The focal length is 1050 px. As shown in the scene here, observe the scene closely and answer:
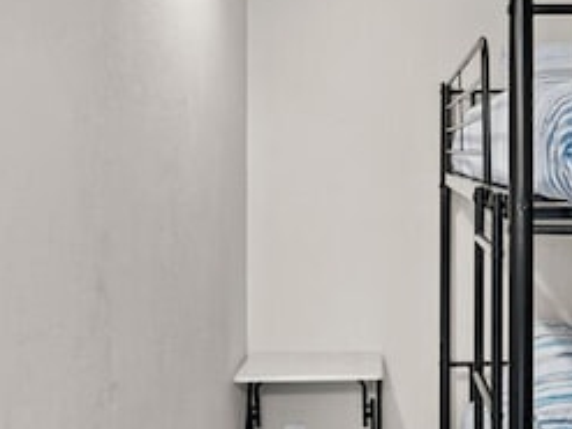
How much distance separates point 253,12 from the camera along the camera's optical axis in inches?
143

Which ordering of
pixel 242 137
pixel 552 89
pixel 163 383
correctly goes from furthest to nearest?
1. pixel 242 137
2. pixel 163 383
3. pixel 552 89

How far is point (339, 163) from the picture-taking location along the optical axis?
12.0ft

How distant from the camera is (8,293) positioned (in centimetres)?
141

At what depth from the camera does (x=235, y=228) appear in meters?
3.39

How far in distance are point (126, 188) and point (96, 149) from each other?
21 cm

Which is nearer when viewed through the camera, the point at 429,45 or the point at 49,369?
the point at 49,369

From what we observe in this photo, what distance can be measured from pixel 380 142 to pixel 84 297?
2035mm

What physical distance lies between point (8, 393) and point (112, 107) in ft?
2.13

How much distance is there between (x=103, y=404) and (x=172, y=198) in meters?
0.67

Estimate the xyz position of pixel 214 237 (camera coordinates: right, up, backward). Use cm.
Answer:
(-20, -6, -299)

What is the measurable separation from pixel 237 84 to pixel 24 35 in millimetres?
1981

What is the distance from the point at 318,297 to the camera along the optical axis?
12.0 ft

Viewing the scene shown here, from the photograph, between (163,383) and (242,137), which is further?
(242,137)

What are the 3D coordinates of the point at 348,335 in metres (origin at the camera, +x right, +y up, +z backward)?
(0.22, -0.42, -3.67)

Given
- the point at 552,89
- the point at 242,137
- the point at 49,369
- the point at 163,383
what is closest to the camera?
the point at 49,369

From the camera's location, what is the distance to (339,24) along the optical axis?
11.9ft

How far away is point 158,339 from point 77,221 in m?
0.62

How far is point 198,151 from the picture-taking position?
8.94ft

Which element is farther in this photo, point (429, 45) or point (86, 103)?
point (429, 45)

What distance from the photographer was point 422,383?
12.1 feet

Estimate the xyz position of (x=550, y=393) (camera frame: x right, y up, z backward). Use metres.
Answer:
(0.83, -0.56, -3.25)

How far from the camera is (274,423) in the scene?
3.71 m
